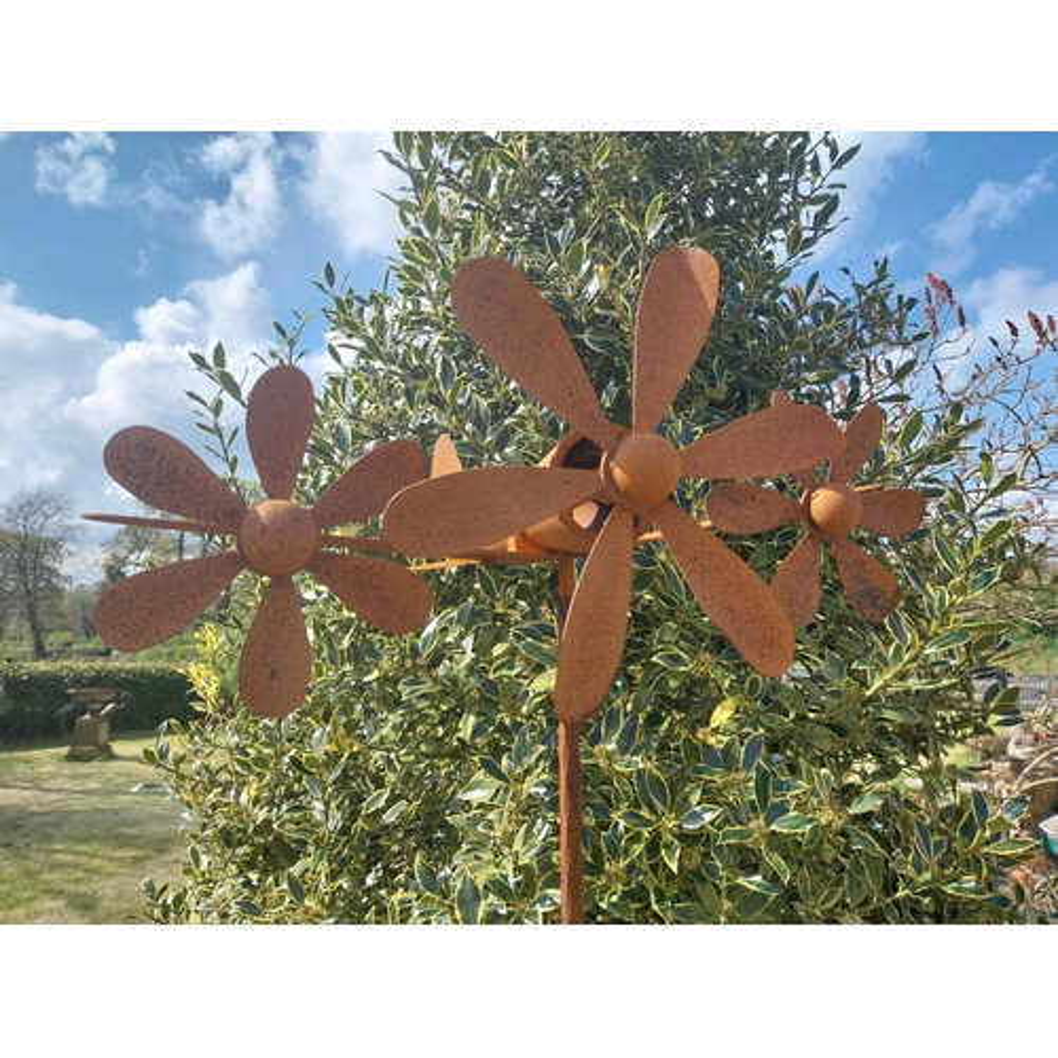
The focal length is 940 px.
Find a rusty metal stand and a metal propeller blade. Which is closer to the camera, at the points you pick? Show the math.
Rusty metal stand: at (570, 783), depth ≈ 78.7 cm
Metal propeller blade: at (597, 623), depth ≈ 62.8 cm
Compare the depths: 62.8 < 78.7
Closer to the camera: metal propeller blade
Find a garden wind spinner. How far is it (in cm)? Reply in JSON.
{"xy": [612, 489], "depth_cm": 66.1}
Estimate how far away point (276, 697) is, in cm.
74.9
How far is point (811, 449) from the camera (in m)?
0.710
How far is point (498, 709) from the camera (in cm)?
106.2
